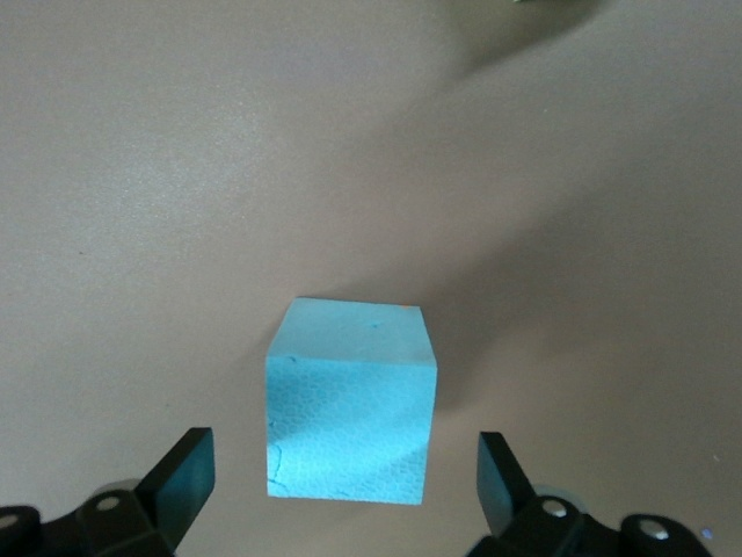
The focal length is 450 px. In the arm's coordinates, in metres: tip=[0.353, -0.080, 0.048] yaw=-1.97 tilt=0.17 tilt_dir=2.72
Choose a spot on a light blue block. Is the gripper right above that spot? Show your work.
Light blue block: pixel (351, 400)
Where the gripper would land: (346, 453)
Offset right in the picture ~ 0.003 m
Offset up in the picture ~ 0.024 m
Picture right, in the arm's axes = (cos(yaw), sin(yaw)) = (cos(-1.97), sin(-1.97)) = (-0.389, -0.921)
Picture up, in the arm's axes = (-sin(yaw), cos(yaw)) = (0.921, -0.389)
Move = offset right * picture right + offset up * picture up = 0.003 * (-0.389, -0.921) + 0.024 * (0.921, -0.389) = (0.021, -0.012) m
Goal = tip + move = (0.353, -0.080) + (0.021, -0.012) = (0.374, -0.092) m
Length of the move = sqrt(0.021**2 + (-0.012)**2) = 0.024 m
Lined up (within 0.02 m)? 0.024 >= 0.02, so no
